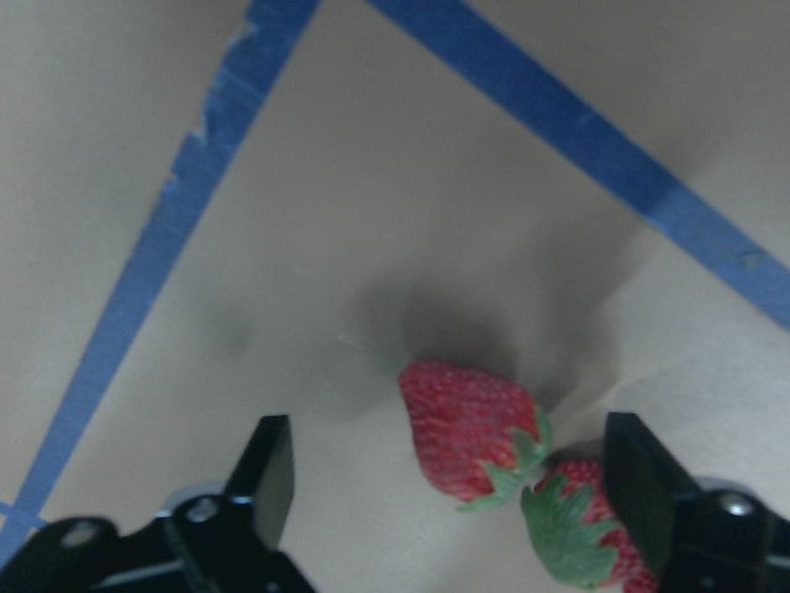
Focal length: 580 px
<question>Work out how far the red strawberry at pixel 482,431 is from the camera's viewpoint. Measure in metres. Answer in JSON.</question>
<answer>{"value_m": 0.124}</answer>
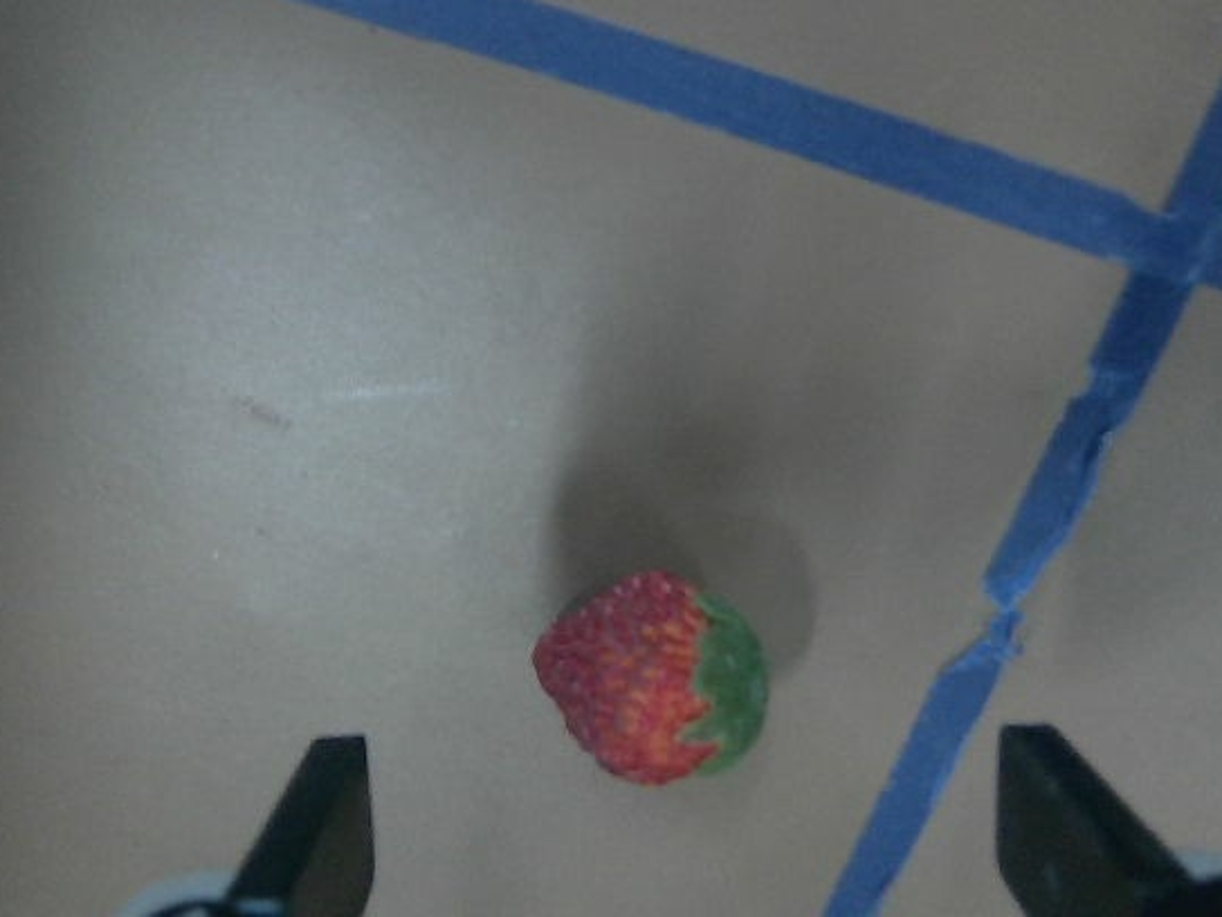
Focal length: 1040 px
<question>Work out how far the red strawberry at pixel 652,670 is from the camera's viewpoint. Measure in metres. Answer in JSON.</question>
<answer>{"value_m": 0.153}</answer>
